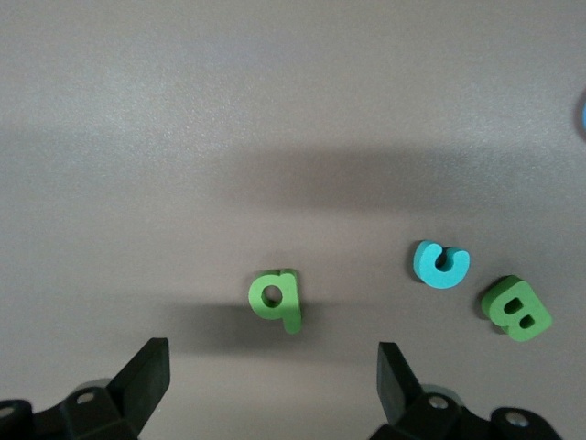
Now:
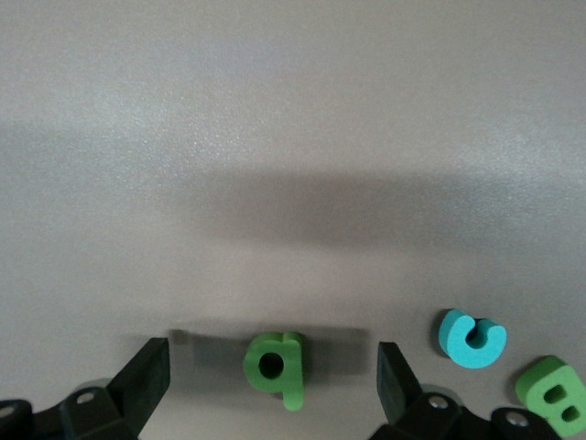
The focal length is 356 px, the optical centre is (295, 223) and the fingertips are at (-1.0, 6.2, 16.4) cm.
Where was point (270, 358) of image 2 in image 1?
[270, 290]
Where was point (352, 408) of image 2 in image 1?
[343, 330]
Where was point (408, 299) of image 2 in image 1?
[385, 234]
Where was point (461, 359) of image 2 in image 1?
[433, 282]
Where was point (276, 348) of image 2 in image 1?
[275, 281]
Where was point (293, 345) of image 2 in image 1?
[289, 278]
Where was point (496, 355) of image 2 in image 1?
[462, 275]
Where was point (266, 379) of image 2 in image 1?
[268, 308]
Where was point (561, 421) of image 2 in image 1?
[519, 328]
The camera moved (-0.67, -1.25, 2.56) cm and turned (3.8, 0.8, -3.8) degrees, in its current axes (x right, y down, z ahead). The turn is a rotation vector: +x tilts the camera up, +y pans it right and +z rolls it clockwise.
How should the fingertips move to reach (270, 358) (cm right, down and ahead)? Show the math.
Same point in image 1: (270, 290)
Lens distortion: small
With the camera's turn undone = (270, 290) rotated by (-3.8, -0.8, 3.8) degrees = (259, 313)
Shift in y = 313 - 358 = -45 px
Pixels from centre = 313 - 223 = 90 px
Depth = (focal length * move down - pixels from centre * move ahead) / shift = (356 * (-1.25) - 90 * 2.56) / (-45) = (-445 - 230.4) / (-45) = -675.4 / (-45) = 15.0 cm
Right of the camera = (x - centre x) * depth / focal length = (270 - 295) * 15.0 / 356 = -1.1 cm
Down from the camera = (y - centre y) * depth / focal length = (358 - 223) * 15.0 / 356 = 5.7 cm
Offset = (right, down, depth) - fingertips = (-1.1, 5.7, 15.0) - (-1.0, 6.2, 16.4) = (-0.1, -0.5, -1.4) cm
Between the fingers? yes
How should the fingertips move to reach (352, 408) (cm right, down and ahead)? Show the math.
Same point in image 1: (343, 330)
Lens distortion: small
With the camera's turn undone = (343, 330) rotated by (-3.8, -0.8, 3.8) degrees = (331, 359)
Shift in y = 359 - 408 = -49 px
Pixels from centre = 359 - 223 = 136 px
Depth = (focal length * move down - pixels from centre * move ahead) / shift = (356 * (-1.25) - 136 * 2.56) / (-49) = (-445 - 348.16) / (-49) = -793.16 / (-49) = 16.2 cm
Right of the camera = (x - centre x) * depth / focal length = (352 - 295) * 16.2 / 356 = 2.6 cm
Down from the camera = (y - centre y) * depth / focal length = (408 - 223) * 16.2 / 356 = 8.4 cm
Offset = (right, down, depth) - fingertips = (2.6, 8.4, 16.2) - (-1.0, 6.2, 16.4) = (3.6, 2.2, -0.2) cm
Between the fingers? no
